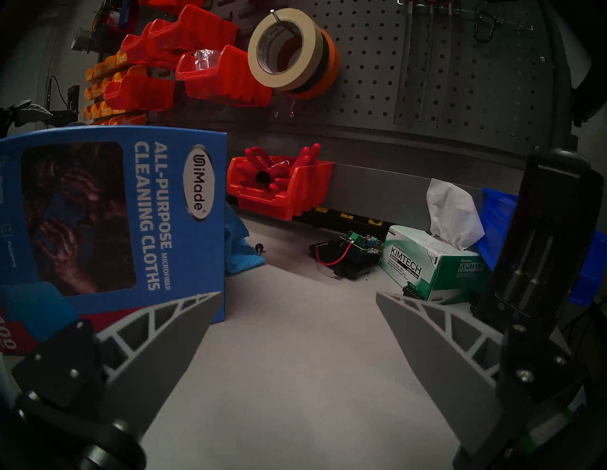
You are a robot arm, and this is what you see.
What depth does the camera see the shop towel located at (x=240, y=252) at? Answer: ~0.377 metres.
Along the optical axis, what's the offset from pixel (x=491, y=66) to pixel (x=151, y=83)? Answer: ~0.219 metres.
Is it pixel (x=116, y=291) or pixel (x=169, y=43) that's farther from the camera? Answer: Pixel (x=169, y=43).
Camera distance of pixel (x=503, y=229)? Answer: ~0.215 metres.
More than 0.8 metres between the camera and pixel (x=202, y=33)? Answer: Nope.
